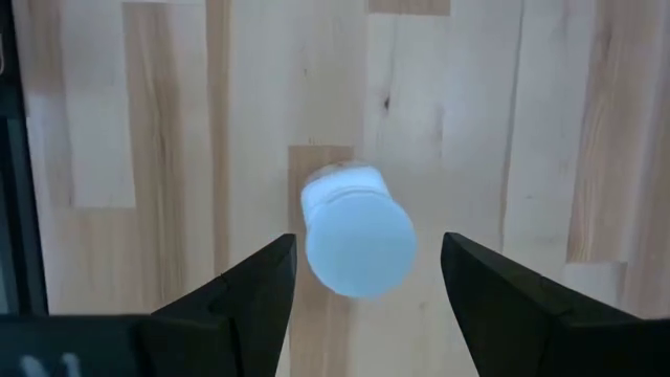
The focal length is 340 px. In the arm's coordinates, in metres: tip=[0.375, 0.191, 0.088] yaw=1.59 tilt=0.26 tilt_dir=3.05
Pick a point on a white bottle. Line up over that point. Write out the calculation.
White bottle: at (361, 237)
Spot straight below the gripper: (367, 241)
Gap right in the image ≈ -0.003 m
Gap up in the image ≈ 0.001 m
Image right, in the arm's axes = (cos(yaw), sin(yaw)) = (cos(1.59), sin(1.59)) = (-0.019, 1.000)
Image up, in the arm's axes = (-sin(yaw), cos(yaw)) = (-1.000, -0.019)
Move = gap right × image right + gap up × image up = -0.003 × (-0.019, 1.000) + 0.001 × (-1.000, -0.019) = (-0.001, -0.003) m
New position = tip + move = (0.375, 0.191) + (-0.001, -0.003) = (0.374, 0.188) m
Distance to move = √((-0.001)² + (-0.003)²) = 0.003 m
Lined up before moving (within 0.02 m)? 0.003 < 0.02, so yes
